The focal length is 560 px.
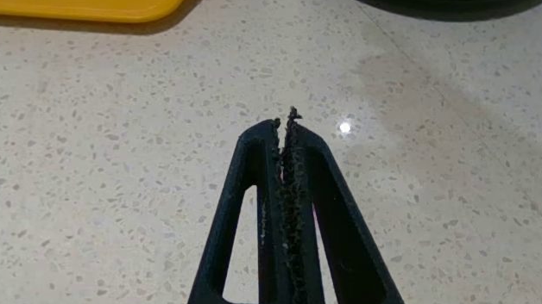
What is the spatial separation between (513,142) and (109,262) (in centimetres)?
19.6

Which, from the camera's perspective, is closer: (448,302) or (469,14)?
(448,302)

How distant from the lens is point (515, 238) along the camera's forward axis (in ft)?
0.798

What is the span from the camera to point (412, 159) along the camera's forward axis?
0.262 m

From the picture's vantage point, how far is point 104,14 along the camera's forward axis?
0.953ft

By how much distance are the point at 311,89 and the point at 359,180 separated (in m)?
0.056

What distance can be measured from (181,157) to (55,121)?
64 mm

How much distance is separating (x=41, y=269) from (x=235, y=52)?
146 millimetres

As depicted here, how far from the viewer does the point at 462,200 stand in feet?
0.827

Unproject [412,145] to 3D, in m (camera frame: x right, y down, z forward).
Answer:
(0.066, -0.003, 0.267)

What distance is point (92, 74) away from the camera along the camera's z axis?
275mm

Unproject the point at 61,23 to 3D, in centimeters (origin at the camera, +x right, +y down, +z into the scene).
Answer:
(-11.4, -7.0, 29.4)

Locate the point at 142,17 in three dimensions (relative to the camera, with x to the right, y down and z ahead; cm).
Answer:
(-6.8, -7.1, 29.1)

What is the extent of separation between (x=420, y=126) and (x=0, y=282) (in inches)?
7.92

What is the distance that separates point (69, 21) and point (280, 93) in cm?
12.3

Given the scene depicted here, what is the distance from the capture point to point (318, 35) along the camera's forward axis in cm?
30.4

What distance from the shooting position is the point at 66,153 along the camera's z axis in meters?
0.246

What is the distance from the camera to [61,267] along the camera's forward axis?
21.4cm

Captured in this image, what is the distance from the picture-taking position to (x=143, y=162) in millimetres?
247

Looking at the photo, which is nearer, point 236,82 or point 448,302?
point 448,302
